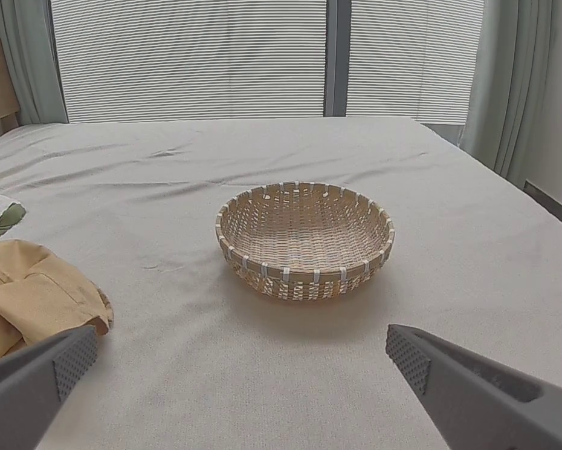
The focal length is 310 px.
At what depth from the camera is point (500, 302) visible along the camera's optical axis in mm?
433

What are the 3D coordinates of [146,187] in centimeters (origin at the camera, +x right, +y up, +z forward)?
(-33.2, 8.6, 72.5)

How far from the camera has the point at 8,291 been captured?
28.3 centimetres

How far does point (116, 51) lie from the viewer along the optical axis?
1207 mm

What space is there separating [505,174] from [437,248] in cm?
130.3

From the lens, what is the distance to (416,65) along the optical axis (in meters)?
1.29

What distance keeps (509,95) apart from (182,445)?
1.75 meters

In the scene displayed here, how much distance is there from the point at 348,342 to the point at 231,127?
3.225 feet

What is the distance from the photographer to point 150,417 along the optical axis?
0.982 ft

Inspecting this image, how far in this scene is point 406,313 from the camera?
42.9 centimetres

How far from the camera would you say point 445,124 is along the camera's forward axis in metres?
1.45

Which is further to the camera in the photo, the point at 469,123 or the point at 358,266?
the point at 469,123

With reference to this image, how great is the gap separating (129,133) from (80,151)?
23.2cm

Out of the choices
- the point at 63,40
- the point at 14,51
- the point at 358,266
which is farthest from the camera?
the point at 63,40

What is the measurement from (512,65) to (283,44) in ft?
3.62

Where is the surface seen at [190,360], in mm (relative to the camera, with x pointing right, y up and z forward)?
(-106, -168, 363)

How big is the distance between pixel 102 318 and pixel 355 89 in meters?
1.35

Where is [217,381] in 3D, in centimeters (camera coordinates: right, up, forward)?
(-6.8, -18.1, 34.3)

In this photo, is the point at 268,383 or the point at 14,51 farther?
the point at 14,51

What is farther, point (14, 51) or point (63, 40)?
point (63, 40)

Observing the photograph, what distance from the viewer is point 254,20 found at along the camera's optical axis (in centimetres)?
122.2

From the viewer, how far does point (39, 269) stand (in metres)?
0.35

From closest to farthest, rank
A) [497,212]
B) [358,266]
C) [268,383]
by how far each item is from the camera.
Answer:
1. [268,383]
2. [358,266]
3. [497,212]
